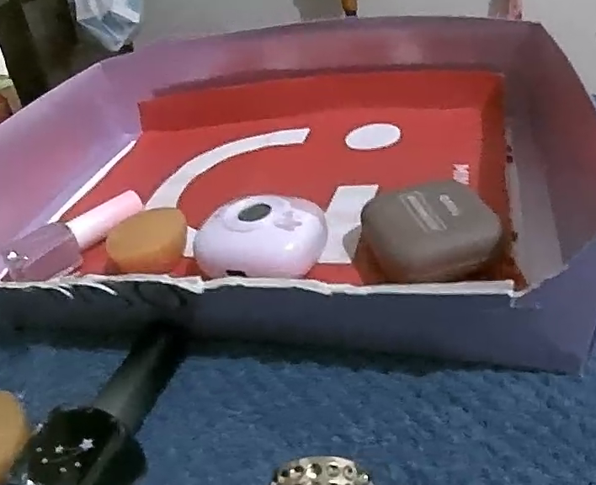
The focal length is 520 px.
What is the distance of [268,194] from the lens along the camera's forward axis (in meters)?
0.271

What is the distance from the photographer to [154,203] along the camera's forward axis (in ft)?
0.950

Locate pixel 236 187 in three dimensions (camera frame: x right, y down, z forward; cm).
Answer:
(-3.4, -3.1, 28.4)

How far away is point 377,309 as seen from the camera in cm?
14.1

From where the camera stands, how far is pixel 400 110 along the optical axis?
1.052ft

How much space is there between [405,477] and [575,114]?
0.490 ft

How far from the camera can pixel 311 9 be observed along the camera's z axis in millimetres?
1296

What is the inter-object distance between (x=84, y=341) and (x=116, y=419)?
0.070 metres

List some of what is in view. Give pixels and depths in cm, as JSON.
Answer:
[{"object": "lilac case", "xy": [262, 237], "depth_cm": 19.3}, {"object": "pink bottle", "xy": [66, 241], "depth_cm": 23.5}, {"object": "orange disc", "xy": [147, 237], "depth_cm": 22.0}, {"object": "brown case", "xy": [430, 233], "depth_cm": 18.1}, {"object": "black bottle", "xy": [100, 442], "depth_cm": 13.1}]

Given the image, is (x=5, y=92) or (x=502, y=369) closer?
(x=502, y=369)

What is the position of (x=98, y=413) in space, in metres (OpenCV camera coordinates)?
(-0.061, 0.049, 0.141)

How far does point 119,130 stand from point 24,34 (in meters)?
0.501

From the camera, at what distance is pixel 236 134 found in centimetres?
34.5

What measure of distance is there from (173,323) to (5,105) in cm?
447.7

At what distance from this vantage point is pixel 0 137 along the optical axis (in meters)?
0.290

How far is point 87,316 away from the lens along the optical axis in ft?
0.612

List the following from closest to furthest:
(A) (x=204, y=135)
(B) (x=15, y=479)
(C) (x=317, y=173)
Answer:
(B) (x=15, y=479) → (C) (x=317, y=173) → (A) (x=204, y=135)

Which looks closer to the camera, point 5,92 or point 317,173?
point 317,173
